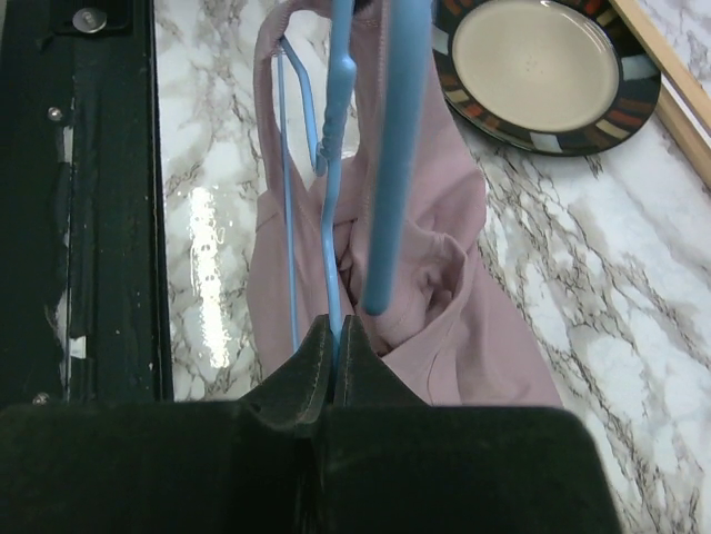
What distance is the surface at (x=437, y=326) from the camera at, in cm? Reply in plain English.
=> In camera coordinates, the surface at (x=437, y=326) has a depth of 29.0 cm.
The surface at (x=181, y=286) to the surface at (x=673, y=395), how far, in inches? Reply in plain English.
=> The surface at (x=673, y=395) lies at a distance from the surface at (x=181, y=286) of about 15.3 in.
